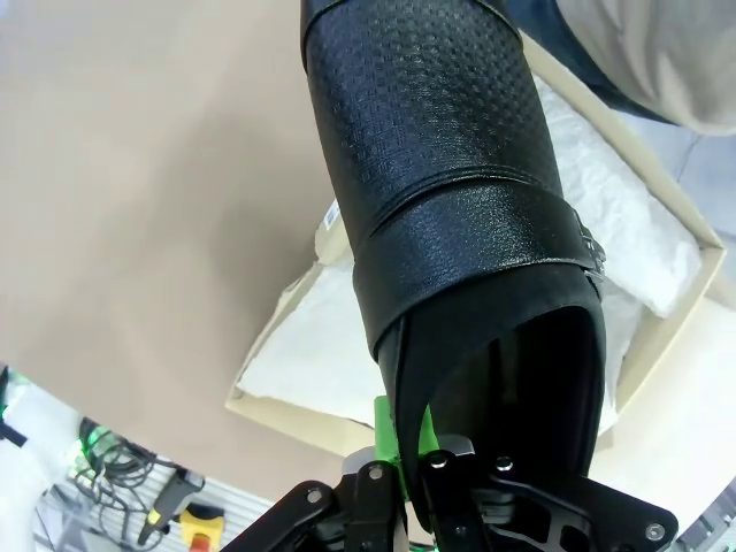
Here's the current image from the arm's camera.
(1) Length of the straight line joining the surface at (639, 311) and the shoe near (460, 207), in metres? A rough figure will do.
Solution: 0.39 m
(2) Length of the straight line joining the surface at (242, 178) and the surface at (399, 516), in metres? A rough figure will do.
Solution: 0.34 m
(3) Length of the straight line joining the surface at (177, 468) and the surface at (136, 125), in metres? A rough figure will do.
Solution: 0.57 m
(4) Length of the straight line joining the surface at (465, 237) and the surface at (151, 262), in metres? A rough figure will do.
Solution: 0.38 m
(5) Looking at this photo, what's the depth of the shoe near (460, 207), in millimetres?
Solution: 95 mm
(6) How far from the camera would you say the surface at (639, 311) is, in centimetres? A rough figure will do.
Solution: 38 cm
